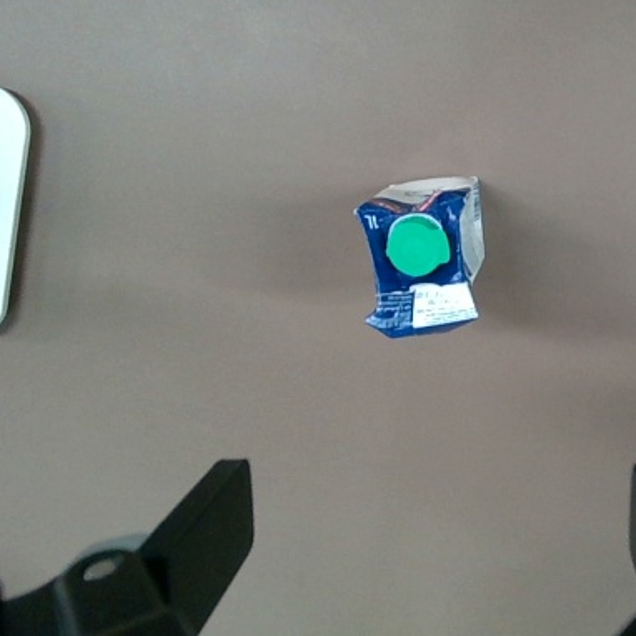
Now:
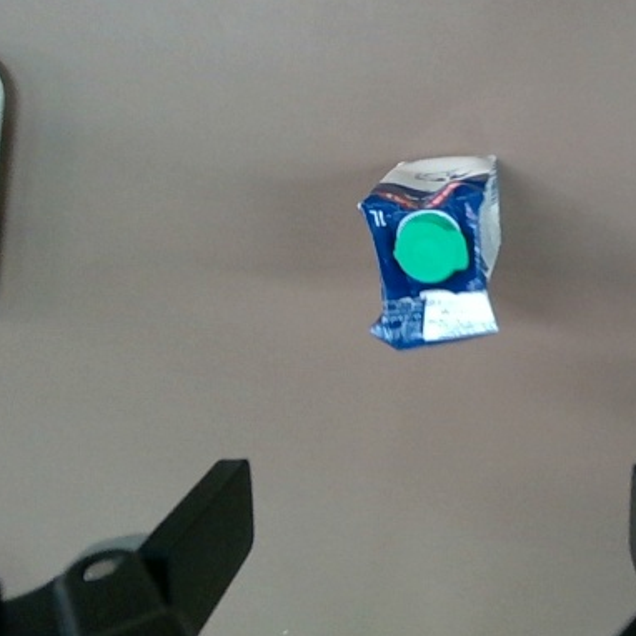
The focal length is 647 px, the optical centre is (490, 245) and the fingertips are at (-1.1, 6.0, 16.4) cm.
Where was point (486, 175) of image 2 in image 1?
[468, 189]
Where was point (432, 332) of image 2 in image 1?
[420, 320]
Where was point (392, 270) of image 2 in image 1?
[384, 267]
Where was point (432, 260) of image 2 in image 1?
[419, 256]
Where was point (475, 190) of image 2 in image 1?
[456, 196]
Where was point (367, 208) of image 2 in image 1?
[362, 214]
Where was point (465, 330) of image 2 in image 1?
[449, 318]
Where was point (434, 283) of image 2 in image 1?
[422, 277]
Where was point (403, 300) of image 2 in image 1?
[395, 293]
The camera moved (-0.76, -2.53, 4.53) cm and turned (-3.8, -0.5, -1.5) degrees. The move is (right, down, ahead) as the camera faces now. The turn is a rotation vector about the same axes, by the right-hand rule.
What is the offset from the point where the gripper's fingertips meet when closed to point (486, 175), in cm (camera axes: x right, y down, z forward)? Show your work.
Same point in image 1: (468, 189)
Lens distortion: small
With the camera's turn undone = (468, 189) rotated by (3.8, 0.5, 1.5) degrees = (476, 145)
Disparity in y = 145 - 175 = -30 px
Pixels from centre = 145 - 245 = -100 px
Depth = (focal length · move down - pixels from centre · move ahead) / disparity = (647 · (-2.53) - (-100) · 4.53) / (-30) = (-1636.91 - (-453)) / (-30) = -1183.91 / (-30) = 39.5 cm
Right of the camera = (x - centre x) · depth / focal length = (486 - 490) · 39.5 / 647 = -0.2 cm
Down from the camera = (y - centre y) · depth / focal length = (175 - 245) · 39.5 / 647 = -4.3 cm
Offset = (right, down, depth) - fingertips = (-0.2, -4.3, 39.5) - (-1.1, 6.0, 16.4) = (0.9, -10.3, 23.1) cm
Would closing now pinch that exact spot? no
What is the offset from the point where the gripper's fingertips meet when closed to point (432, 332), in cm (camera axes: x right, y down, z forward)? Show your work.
Same point in image 1: (420, 320)
Lens distortion: small
With the camera's turn undone = (420, 320) rotated by (3.8, 0.5, 1.5) degrees = (425, 275)
Disparity in y = 275 - 332 = -57 px
Pixels from centre = 275 - 245 = 30 px
Depth = (focal length · move down - pixels from centre · move ahead) / disparity = (647 · (-2.53) - 30 · 4.53) / (-57) = (-1636.91 - 135.9) / (-57) = -1772.81 / (-57) = 31.1 cm
Right of the camera = (x - centre x) · depth / focal length = (432 - 490) · 31.1 / 647 = -2.8 cm
Down from the camera = (y - centre y) · depth / focal length = (332 - 245) · 31.1 / 647 = 4.2 cm
Offset = (right, down, depth) - fingertips = (-2.8, 4.2, 31.1) - (-1.1, 6.0, 16.4) = (-1.7, -1.8, 14.7) cm
Would closing now pinch that exact spot? no
